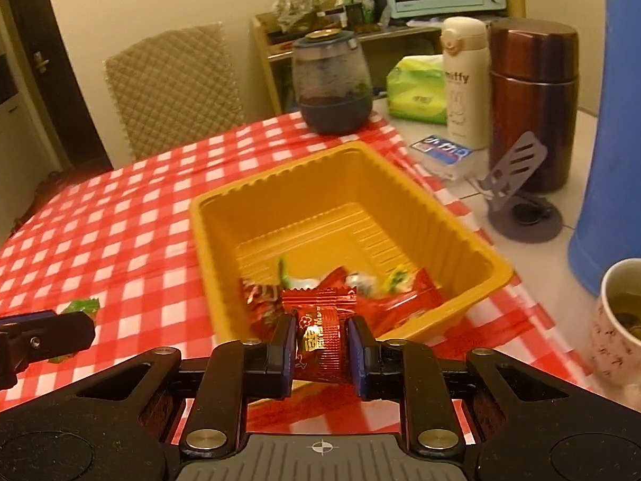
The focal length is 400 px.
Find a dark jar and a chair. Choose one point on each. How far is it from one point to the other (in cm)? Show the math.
Dark jar: at (331, 81), depth ≈ 58.4 cm
Chair: at (175, 87), depth ≈ 118.4 cm
Gap in the image plane ≈ 55.0 cm
Depth gap = 118.4 - 58.4 = 60.0 cm
Distance = sqrt(gap in the image plane^2 + depth gap^2) = sqrt(55.0^2 + 60.0^2) = 81.4 cm
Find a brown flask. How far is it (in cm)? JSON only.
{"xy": [532, 97], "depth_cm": 36.8}
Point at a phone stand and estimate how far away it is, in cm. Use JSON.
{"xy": [518, 164], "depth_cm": 36.5}
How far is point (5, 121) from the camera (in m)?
2.137
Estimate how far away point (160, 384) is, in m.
0.074
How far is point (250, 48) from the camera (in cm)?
135.1
